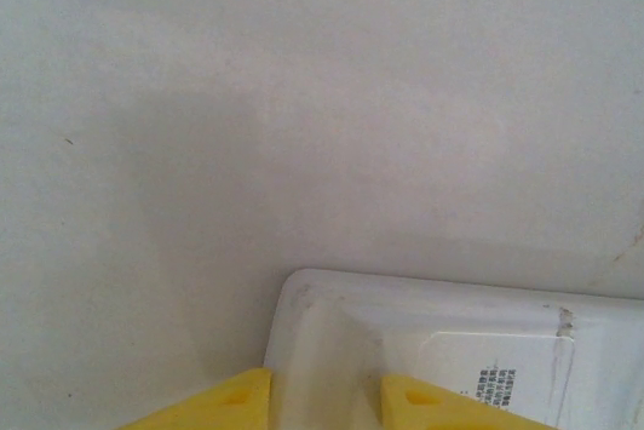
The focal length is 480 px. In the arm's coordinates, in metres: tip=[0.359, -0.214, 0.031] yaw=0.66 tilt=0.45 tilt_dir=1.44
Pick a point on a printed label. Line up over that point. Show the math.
Printed label: pixel (479, 349)
Going straight down, the gripper lands at: (330, 398)
Gap right in the picture ≈ 0.032 m
Gap up in the picture ≈ 0.007 m
Picture right, in the arm's axes = (cos(yaw), sin(yaw)) = (cos(0.66), sin(0.66)) = (0.790, 0.613)
Picture up, in the arm's axes = (-sin(yaw), cos(yaw)) = (-0.613, 0.790)
Move = gap right × picture right + gap up × picture up = 0.032 × (0.790, 0.613) + 0.007 × (-0.613, 0.790) = (0.021, 0.025) m
Target = tip + move = (0.359, -0.214) + (0.021, 0.025) = (0.380, -0.189) m
Length of the move = √(0.021² + 0.025²) = 0.033 m
Lined up before the move (within 0.02 m)? 0.033 ≥ 0.02, so no
